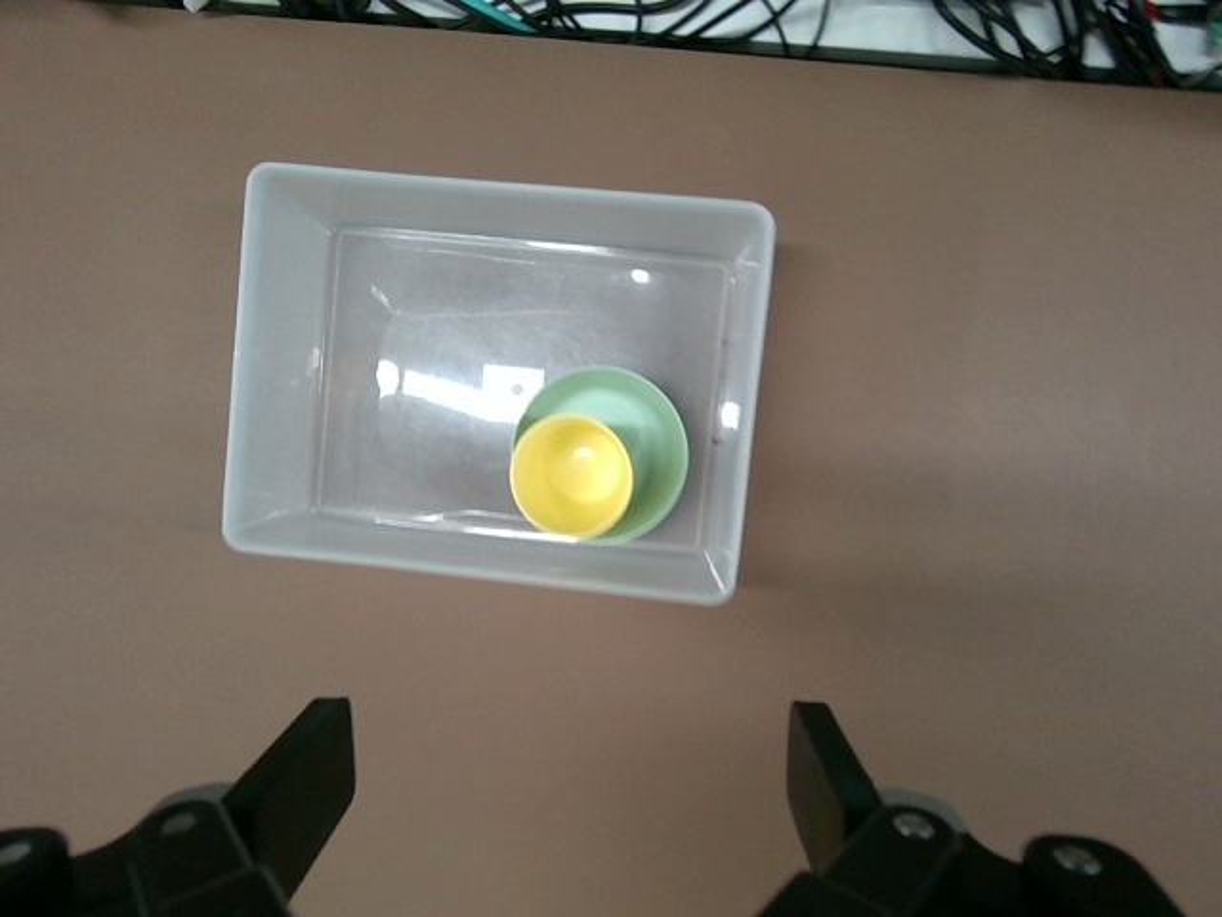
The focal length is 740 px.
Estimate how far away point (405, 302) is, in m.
0.541
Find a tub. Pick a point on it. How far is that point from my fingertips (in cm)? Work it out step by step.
Where the fingertips would meet: at (570, 746), depth ~ 16.4 cm
Tub: at (287, 363), depth ~ 50.6 cm
Ahead = object depth - fingertip depth = 50.6 - 16.4 = 34.2 cm
Right of the fingertips ~ -21.6 cm
Down from the fingertips ~ -13.3 cm
Distance = sqrt(ahead**2 + right**2 + down**2) = sqrt(34.2**2 + (-21.6)**2 + (-13.3)**2) = 42.6 cm
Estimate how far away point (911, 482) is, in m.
0.530
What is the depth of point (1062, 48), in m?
0.514
